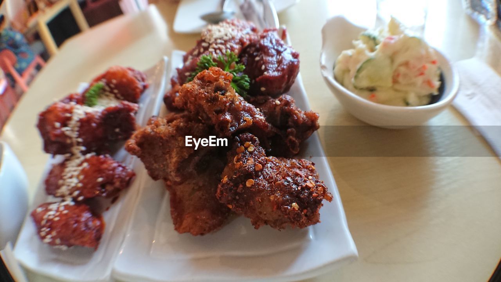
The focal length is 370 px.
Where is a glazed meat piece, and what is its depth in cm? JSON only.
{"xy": [271, 187], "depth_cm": 24.7}
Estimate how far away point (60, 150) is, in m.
0.35
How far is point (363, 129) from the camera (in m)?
0.34
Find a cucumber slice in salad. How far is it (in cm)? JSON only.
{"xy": [373, 73], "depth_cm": 30.4}
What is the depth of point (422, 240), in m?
0.27
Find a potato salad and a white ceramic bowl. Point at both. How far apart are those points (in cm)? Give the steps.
Potato salad: at (390, 67), depth ≈ 30.4 cm
White ceramic bowl: at (367, 108), depth ≈ 30.0 cm
Difference across the image ≈ 3.9 cm
Depth difference = 30.4 - 30.0 = 0.4 cm
Distance = sqrt(difference across the image^2 + depth difference^2) = sqrt(3.9^2 + 0.4^2) = 3.9 cm
